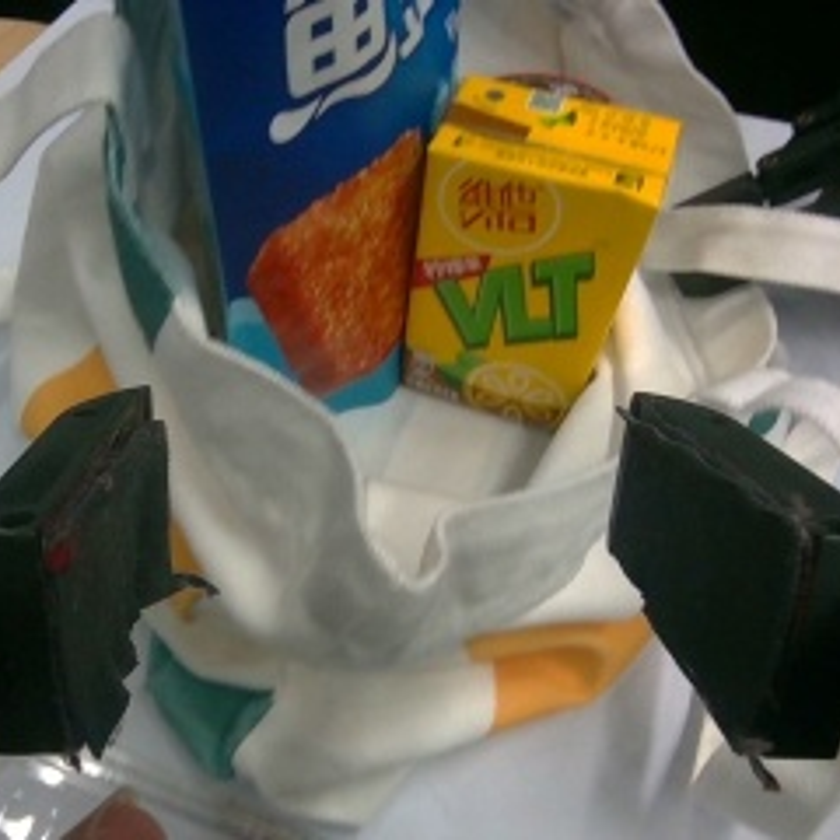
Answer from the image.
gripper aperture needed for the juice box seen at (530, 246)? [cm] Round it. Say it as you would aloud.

six centimetres

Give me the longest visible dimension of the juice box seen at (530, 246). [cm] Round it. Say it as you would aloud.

eleven centimetres

